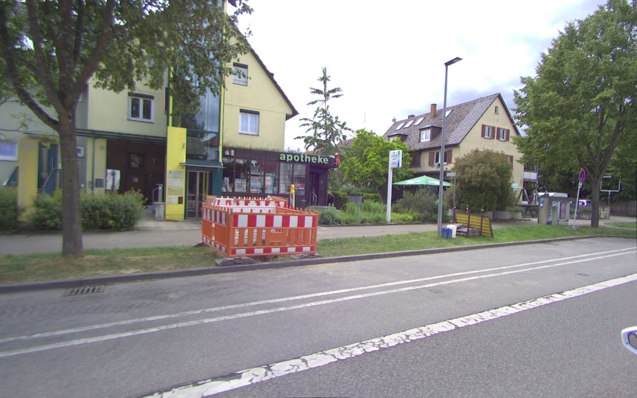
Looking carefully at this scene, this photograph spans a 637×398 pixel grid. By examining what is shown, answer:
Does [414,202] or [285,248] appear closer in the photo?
[285,248]

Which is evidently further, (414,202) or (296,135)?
(296,135)

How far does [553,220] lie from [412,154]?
19.8m

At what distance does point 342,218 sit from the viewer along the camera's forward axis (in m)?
14.7

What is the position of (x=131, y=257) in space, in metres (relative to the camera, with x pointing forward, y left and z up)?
(6.57, 3.82, -1.09)

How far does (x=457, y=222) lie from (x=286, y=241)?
6.80 m

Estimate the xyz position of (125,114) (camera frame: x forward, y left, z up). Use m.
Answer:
(16.57, 9.93, 4.21)

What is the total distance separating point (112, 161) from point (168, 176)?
480cm

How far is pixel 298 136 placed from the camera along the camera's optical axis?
92.6 feet

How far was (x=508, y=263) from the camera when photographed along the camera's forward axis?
793 cm

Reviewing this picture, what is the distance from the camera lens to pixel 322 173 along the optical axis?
73.3ft

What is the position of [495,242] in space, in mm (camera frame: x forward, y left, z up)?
(11273, -6038, -1371)

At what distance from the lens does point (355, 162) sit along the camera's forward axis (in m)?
30.8

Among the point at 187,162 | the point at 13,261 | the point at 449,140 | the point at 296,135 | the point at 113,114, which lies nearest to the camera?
the point at 13,261

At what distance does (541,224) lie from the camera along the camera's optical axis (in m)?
16.1

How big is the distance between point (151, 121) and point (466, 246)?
15.9m

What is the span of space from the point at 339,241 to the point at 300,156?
9.74m

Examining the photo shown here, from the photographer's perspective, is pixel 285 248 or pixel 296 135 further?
pixel 296 135

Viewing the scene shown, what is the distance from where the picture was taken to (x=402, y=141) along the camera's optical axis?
1389 inches

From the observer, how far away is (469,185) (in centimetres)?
2191

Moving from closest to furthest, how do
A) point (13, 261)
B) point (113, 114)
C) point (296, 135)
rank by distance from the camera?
point (13, 261)
point (113, 114)
point (296, 135)

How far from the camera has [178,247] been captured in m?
7.81

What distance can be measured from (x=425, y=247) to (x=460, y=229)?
338cm
